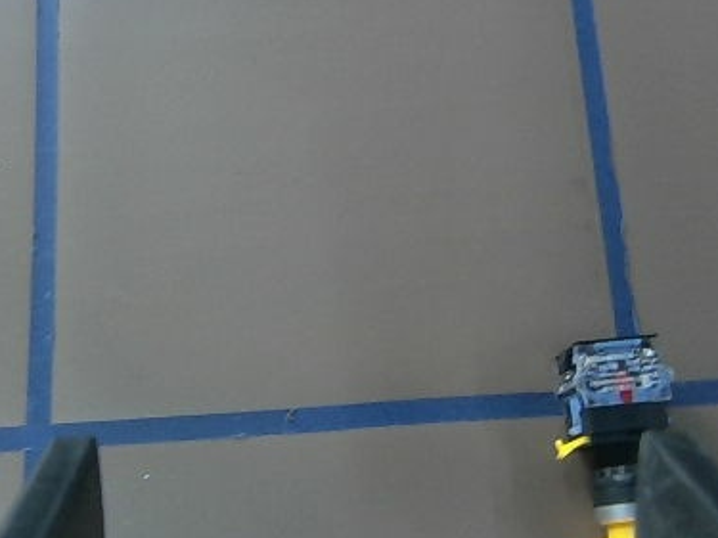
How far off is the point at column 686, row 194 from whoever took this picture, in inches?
15.2 inches
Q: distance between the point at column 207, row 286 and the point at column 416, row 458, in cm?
10.8 centimeters
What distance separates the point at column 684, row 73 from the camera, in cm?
40.0 centimeters
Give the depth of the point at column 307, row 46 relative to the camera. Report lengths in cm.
39.1 centimeters
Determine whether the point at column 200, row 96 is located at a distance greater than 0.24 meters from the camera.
yes
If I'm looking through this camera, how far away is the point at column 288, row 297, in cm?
36.5 centimeters
